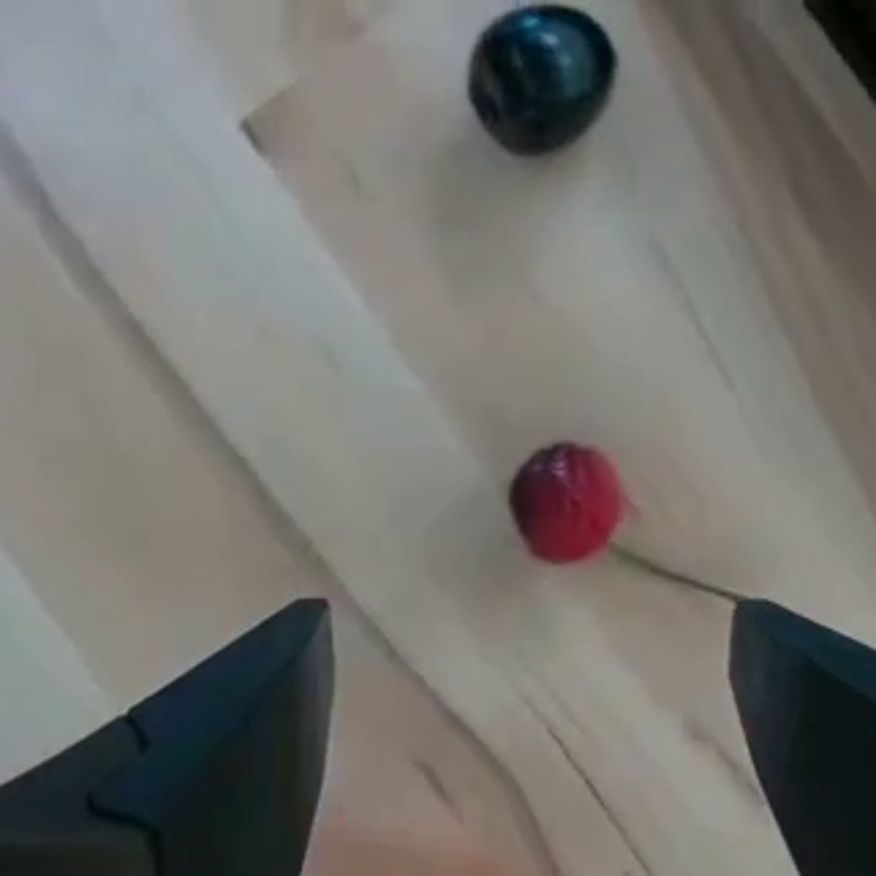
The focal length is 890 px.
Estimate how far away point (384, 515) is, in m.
0.171
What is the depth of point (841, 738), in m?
0.082
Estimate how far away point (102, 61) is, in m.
0.170
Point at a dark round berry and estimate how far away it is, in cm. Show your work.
Position in the image: (542, 72)
Edges: (469, 81), (613, 81)
Size in pixels = 613 − 469 = 144 px
Real size ≈ 2.5 cm
Depth = focal length × real size / size in pixels = 890 × 2.5 / 144 = 15.5 cm
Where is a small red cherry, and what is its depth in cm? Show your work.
Position in the image: (567, 504)
Edges: (550, 444), (585, 559)
Size in pixels = √((585 − 550)² + (559 − 444)²) = 120 px
Real size ≈ 2.1 cm
Depth = focal length × real size / size in pixels = 890 × 2.1 / 120 = 15.6 cm
